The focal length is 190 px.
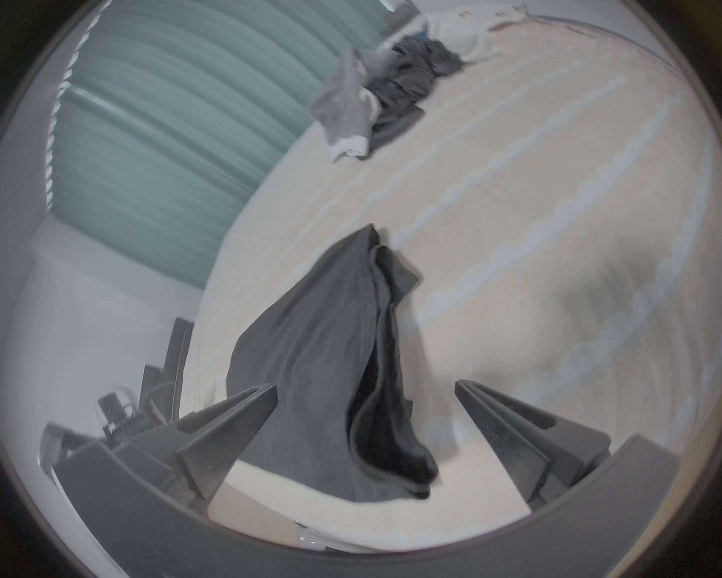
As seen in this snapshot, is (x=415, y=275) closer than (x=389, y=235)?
Yes

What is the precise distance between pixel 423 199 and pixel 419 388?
0.162 meters

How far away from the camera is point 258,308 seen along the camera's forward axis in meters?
0.331

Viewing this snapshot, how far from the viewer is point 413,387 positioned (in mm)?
120

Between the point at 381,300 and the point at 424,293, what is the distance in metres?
0.033

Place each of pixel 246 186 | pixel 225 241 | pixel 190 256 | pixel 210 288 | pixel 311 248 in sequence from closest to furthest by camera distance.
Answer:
pixel 311 248
pixel 210 288
pixel 225 241
pixel 246 186
pixel 190 256

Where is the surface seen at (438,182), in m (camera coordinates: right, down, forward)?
(0.075, -0.103, 0.167)

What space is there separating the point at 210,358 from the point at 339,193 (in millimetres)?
579

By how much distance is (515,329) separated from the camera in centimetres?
9.3

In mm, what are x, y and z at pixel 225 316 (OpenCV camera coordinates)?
(-381, 76, 481)

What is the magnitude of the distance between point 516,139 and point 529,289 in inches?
5.92

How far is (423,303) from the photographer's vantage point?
138mm

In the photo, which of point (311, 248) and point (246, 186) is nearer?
point (311, 248)

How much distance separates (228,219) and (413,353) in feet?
6.726

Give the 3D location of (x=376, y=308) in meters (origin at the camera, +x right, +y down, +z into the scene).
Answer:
(0.011, 0.014, 0.137)

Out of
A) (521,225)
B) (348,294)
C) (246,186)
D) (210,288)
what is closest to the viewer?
(521,225)

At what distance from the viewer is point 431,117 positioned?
21.2 cm

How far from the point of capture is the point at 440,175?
6.62 inches

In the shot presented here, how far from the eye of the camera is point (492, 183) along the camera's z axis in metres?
0.130

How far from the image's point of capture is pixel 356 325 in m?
0.148

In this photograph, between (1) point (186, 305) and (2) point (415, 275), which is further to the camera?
(1) point (186, 305)

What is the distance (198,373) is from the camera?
547mm

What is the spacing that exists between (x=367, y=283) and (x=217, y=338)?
1.811 ft
